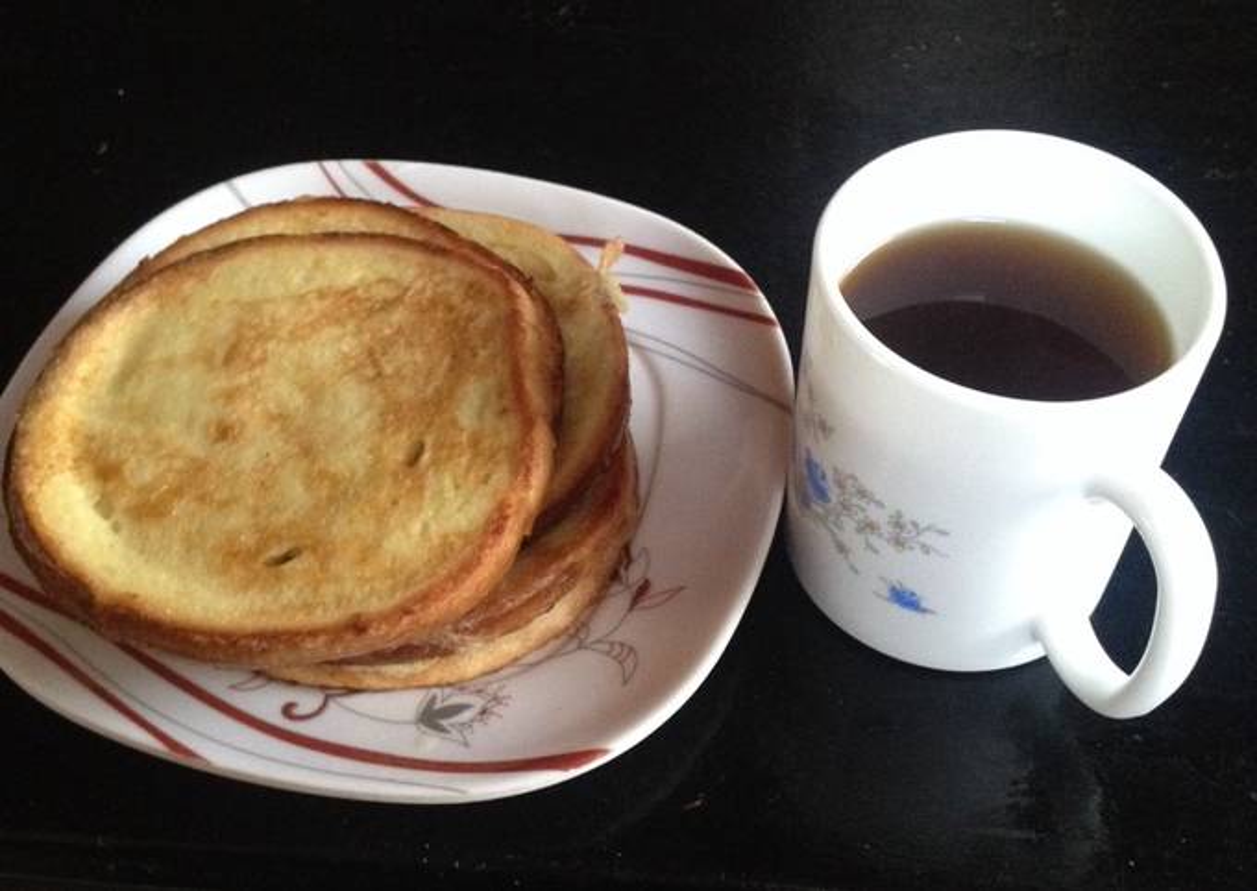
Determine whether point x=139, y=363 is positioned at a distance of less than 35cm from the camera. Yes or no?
No.
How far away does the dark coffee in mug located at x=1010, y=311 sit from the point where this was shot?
That's 45.8cm.
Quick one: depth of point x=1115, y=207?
44.9cm from the camera.
